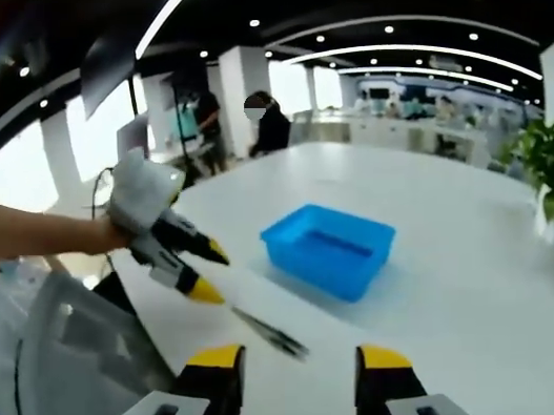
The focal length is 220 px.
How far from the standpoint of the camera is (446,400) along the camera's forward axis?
0.033m

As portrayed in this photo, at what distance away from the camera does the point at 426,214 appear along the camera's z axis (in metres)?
0.411

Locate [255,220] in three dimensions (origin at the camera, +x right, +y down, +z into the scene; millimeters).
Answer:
(-47, 28, 497)

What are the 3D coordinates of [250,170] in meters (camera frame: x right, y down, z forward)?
(-0.107, -0.150, 0.897)

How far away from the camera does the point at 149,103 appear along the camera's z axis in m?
3.348

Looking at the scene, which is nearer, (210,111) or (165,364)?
(165,364)

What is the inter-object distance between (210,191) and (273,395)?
2.198 feet

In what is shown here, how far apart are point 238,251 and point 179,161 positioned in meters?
1.871

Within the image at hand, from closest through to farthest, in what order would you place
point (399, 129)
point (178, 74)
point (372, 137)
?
point (178, 74) → point (399, 129) → point (372, 137)

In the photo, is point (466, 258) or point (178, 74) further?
point (178, 74)

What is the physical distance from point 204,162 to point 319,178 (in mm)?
2011

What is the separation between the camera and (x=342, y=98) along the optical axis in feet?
17.904

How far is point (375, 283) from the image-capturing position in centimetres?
27.5

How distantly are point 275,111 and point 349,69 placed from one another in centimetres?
460.8

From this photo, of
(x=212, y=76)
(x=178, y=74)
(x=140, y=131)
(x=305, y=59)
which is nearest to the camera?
(x=140, y=131)

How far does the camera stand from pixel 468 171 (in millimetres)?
644

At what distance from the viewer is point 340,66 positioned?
496.1 cm

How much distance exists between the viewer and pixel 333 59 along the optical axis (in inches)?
184.18

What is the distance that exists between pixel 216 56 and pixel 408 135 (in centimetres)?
362.2

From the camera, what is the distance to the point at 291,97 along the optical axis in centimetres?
491.9

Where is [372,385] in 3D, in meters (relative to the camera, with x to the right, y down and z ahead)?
(0.034, 0.064, 0.056)

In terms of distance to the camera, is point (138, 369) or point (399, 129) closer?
point (138, 369)

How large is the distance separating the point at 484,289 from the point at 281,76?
5.371 metres
